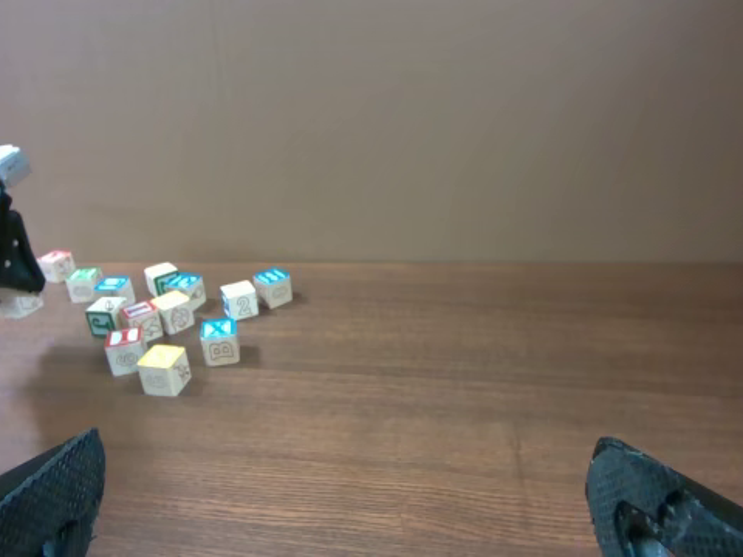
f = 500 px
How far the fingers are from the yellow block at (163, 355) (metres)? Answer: Approximately 0.350 metres.
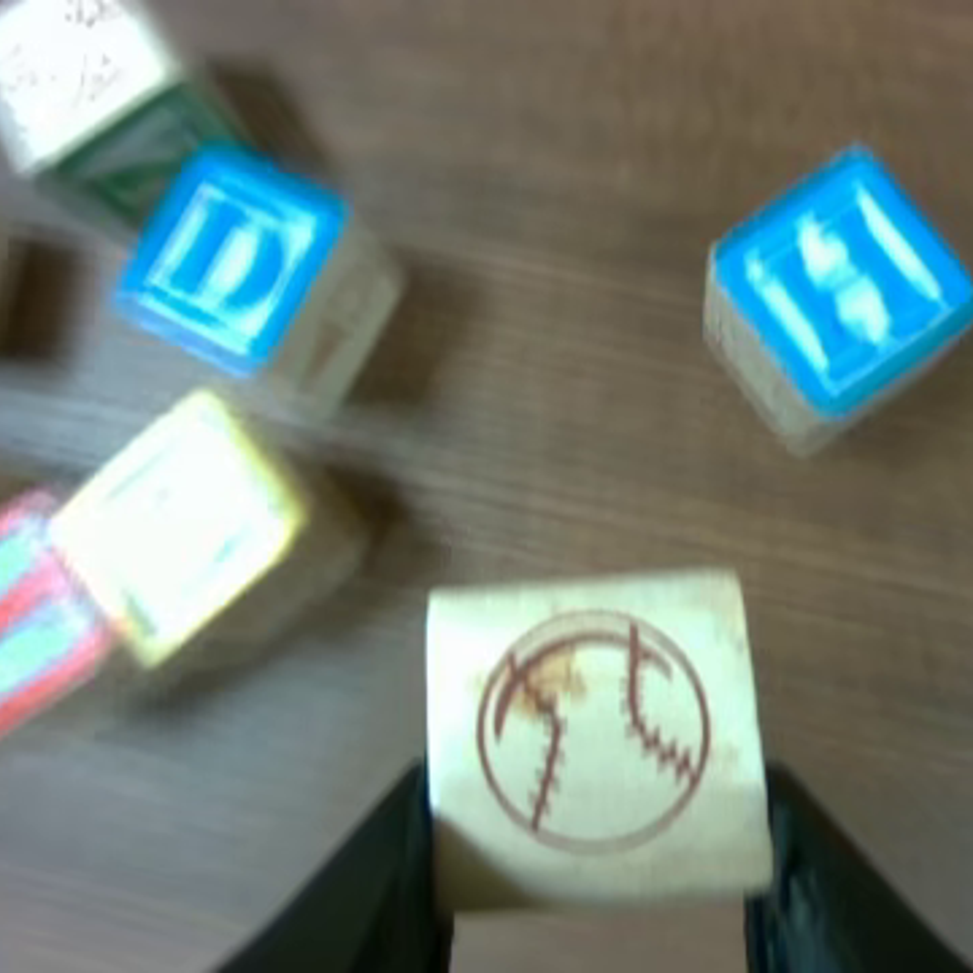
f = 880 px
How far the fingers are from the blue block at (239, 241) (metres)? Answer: Approximately 0.104 metres.
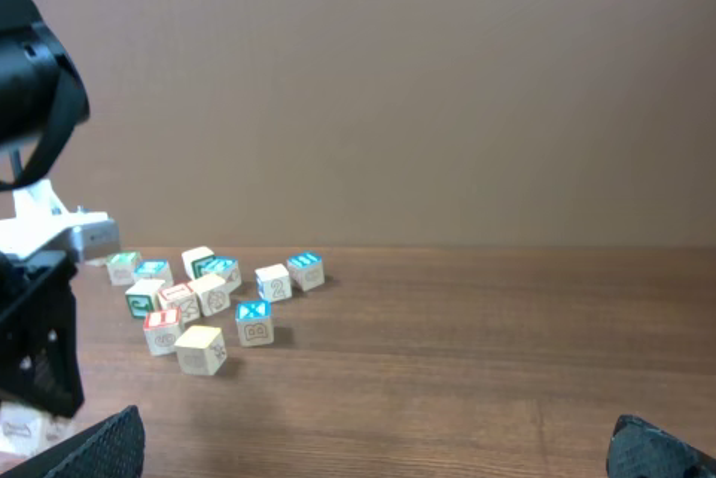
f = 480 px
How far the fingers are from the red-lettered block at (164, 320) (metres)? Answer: Approximately 0.395 metres.
